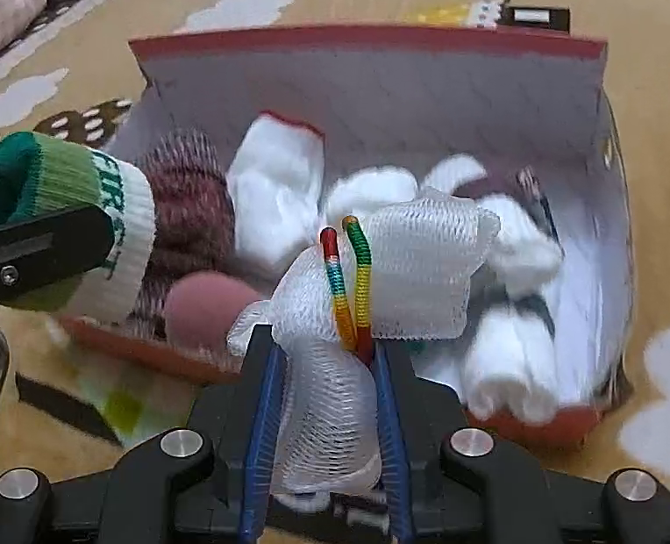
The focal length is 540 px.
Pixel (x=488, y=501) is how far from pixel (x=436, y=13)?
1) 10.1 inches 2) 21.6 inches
2
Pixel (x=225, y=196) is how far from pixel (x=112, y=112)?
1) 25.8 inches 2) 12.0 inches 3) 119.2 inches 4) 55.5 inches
2
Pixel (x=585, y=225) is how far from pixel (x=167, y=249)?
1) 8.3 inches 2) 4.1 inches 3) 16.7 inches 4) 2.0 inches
1
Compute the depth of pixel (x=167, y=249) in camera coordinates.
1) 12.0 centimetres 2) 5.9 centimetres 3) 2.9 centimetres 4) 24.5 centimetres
4
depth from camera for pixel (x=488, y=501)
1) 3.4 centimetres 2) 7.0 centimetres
2
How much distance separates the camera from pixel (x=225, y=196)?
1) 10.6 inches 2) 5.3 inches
1
